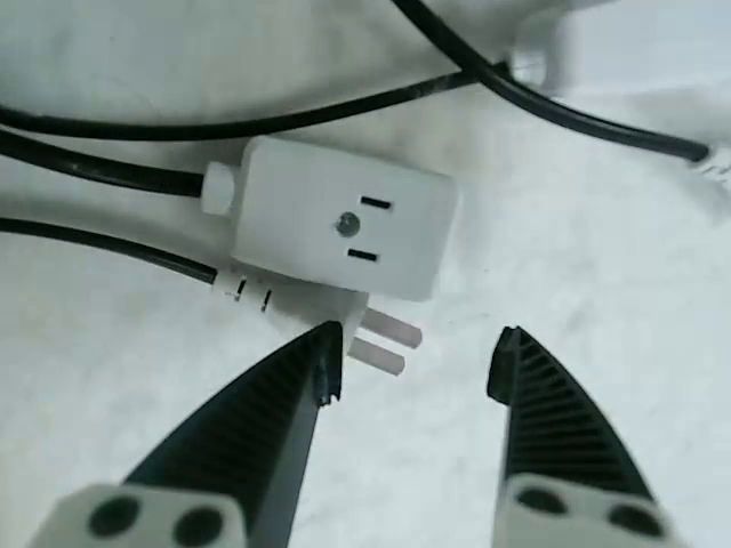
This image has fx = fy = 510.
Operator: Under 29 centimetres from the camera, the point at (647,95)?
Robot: yes
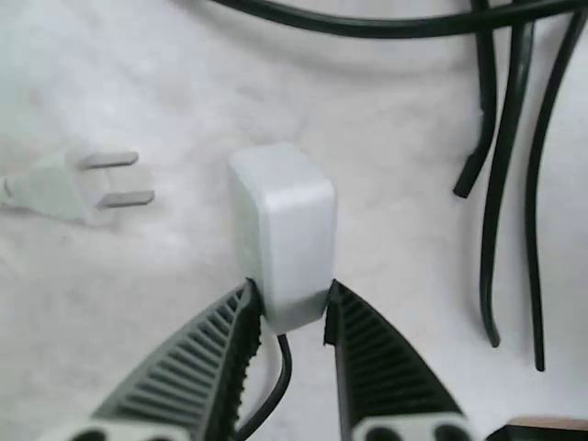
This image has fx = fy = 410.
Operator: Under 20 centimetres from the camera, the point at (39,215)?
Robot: yes
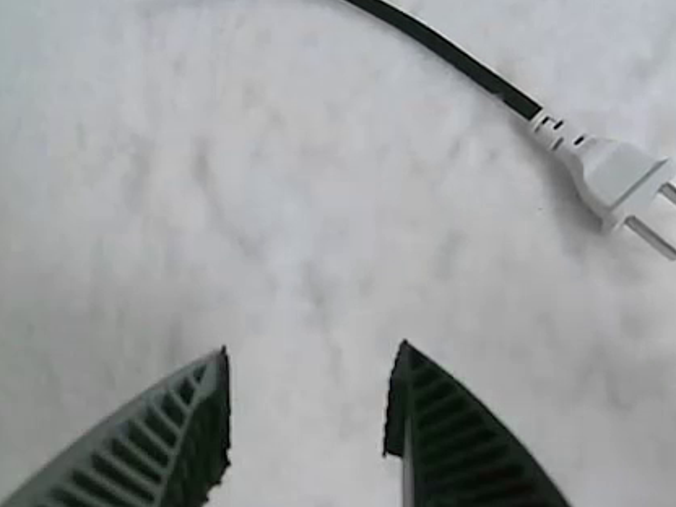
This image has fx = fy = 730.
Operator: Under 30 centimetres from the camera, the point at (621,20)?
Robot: yes
